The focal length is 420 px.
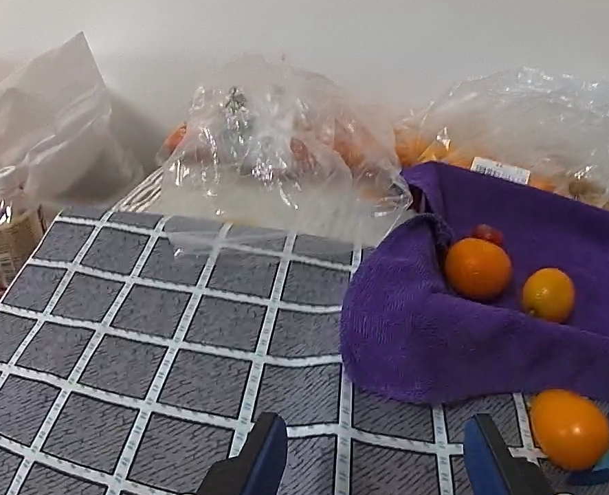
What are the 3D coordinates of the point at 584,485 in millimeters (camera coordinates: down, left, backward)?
(98, -117, -128)

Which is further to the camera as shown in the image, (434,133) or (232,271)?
(434,133)

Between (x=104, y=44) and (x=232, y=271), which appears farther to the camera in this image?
(x=104, y=44)

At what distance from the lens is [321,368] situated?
0.18 m

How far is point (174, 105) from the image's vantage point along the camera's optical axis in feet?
1.69

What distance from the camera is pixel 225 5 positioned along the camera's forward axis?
44.3 centimetres

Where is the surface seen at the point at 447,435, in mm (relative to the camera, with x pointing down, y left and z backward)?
(78, -59, -157)

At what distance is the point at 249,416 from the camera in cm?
16.3

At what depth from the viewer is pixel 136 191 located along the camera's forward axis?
13.65 inches

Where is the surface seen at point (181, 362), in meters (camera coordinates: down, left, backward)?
(0.051, 0.058, -0.184)

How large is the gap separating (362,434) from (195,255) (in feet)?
0.48

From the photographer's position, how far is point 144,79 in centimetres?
50.3

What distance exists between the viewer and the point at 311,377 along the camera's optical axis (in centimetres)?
18.1

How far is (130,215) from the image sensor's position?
268 millimetres

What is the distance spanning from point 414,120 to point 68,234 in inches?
12.93

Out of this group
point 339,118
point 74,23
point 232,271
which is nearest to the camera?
point 232,271

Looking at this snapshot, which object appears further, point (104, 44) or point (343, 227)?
point (104, 44)

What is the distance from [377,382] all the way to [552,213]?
253 mm

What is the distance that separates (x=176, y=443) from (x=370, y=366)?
0.09 metres

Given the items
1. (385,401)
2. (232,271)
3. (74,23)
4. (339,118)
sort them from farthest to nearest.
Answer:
(74,23) > (339,118) > (232,271) > (385,401)

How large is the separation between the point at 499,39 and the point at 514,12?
0.131 feet

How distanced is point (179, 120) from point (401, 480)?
1.655ft

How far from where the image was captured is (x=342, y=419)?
0.525 feet
